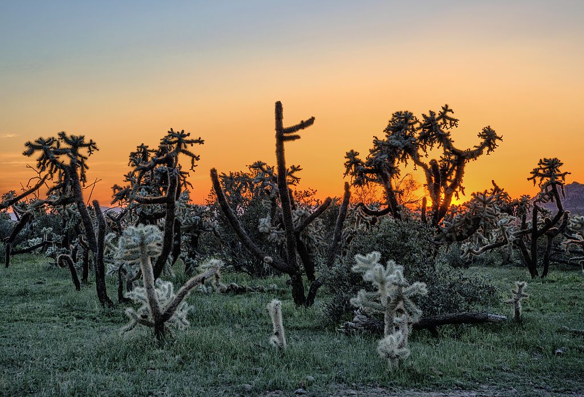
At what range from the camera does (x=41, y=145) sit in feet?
46.4

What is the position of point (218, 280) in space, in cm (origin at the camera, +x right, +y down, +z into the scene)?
(-148, 166, 1049)

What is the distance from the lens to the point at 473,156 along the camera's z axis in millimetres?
17188

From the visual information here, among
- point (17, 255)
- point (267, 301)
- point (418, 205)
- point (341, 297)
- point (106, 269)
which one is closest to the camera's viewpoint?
point (341, 297)

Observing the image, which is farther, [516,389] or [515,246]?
[515,246]

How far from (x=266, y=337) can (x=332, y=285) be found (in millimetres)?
2987

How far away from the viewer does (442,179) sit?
57.7 feet

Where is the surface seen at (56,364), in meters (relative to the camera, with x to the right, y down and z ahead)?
(-3.87, 2.73, 8.58)

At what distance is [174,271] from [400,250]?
11.7 m

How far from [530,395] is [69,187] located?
41.9 ft

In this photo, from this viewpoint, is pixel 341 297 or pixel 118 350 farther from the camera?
pixel 341 297

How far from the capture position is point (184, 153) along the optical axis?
13945mm

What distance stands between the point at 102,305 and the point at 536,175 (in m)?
17.4

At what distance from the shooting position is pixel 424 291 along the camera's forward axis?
780 centimetres

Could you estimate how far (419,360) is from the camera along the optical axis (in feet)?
27.9

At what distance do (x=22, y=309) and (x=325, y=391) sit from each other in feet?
33.9

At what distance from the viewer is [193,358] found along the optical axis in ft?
28.8

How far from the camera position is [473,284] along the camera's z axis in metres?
13.1

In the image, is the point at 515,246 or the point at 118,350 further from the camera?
the point at 515,246

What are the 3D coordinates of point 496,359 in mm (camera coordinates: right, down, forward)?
(3552, 2789, 9047)

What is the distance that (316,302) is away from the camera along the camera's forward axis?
1485 centimetres

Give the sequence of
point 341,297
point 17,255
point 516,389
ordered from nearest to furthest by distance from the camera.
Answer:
point 516,389
point 341,297
point 17,255

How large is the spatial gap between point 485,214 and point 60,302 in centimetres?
1264
